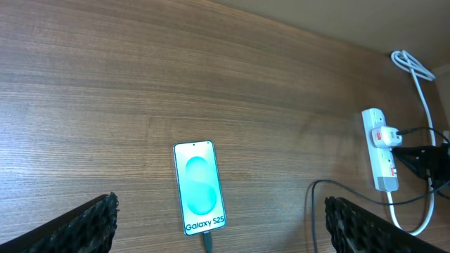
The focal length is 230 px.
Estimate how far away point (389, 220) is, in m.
0.534
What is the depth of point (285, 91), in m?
0.514
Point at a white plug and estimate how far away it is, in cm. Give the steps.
Pixel: (387, 138)
Opposite edges: (385, 126), (388, 147)
Apparent span = √((388 − 385)² + (147 − 126)²) = 21 px
Real span ≈ 4.9 cm
Distance from the camera = focal length × real span ÷ apparent span = 230 × 4.9 ÷ 21 = 53.7 cm
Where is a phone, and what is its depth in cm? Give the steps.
Pixel: (204, 215)
Opposite edges: (192, 142), (206, 231)
Apparent span = √((206 − 192)² + (231 − 142)²) = 90 px
Real span ≈ 14.3 cm
Distance from the camera = focal length × real span ÷ apparent span = 230 × 14.3 ÷ 90 = 36.5 cm
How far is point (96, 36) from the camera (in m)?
0.383
